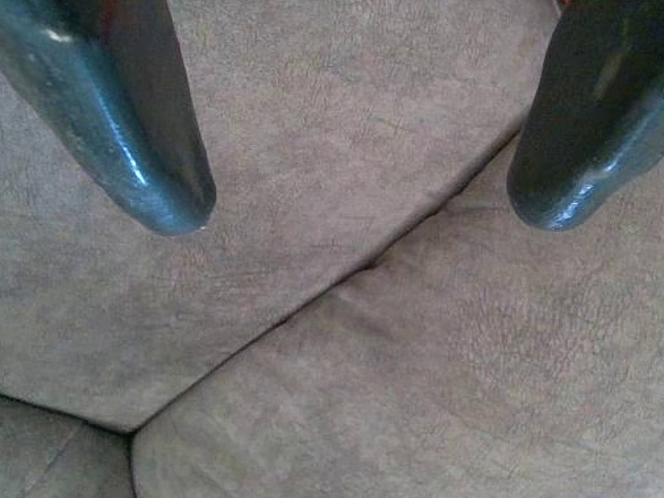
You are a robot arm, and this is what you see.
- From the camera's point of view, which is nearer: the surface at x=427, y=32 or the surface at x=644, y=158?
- The surface at x=644, y=158.
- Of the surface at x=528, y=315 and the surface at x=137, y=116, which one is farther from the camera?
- The surface at x=528, y=315.
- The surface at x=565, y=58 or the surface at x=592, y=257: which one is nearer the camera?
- The surface at x=565, y=58.
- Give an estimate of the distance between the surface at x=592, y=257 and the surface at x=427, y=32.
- 15.2cm.
